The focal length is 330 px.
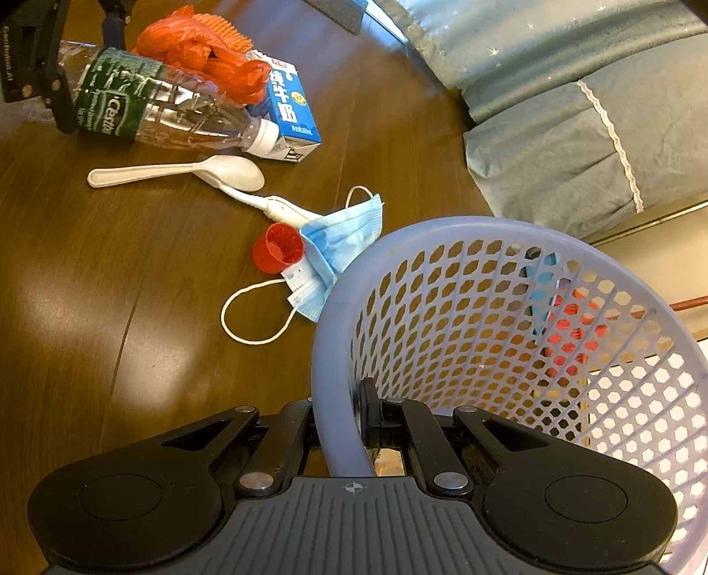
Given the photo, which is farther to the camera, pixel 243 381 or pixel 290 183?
pixel 290 183

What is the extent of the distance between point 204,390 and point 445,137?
0.79 meters

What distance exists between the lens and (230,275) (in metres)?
0.27

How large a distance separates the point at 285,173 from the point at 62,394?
0.31 meters

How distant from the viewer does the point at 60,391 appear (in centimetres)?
16.8

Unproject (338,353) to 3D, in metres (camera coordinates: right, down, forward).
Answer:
(0.007, 0.007, 0.102)

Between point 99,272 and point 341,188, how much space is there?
0.993ft

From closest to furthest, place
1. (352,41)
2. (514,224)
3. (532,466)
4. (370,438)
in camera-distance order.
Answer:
1. (532,466)
2. (370,438)
3. (514,224)
4. (352,41)

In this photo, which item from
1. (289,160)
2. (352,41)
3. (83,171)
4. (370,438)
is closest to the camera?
(370,438)

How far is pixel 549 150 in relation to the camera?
58.8 cm

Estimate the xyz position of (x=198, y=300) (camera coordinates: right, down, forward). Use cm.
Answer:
(-9.0, -2.1, 24.9)

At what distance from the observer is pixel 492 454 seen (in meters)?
0.06

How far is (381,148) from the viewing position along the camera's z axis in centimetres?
48.8

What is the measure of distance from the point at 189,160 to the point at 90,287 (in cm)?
15.8

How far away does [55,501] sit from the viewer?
1.75 inches

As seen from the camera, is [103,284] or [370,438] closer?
[370,438]

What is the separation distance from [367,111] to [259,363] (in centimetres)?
48.1

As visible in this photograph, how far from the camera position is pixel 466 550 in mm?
40

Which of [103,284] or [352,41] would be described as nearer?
[103,284]

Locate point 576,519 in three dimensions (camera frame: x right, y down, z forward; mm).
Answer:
(46, 34, 39)

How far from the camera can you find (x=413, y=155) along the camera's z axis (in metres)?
0.55

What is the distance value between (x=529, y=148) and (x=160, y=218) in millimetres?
815

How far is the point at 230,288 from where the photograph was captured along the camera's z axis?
269 mm
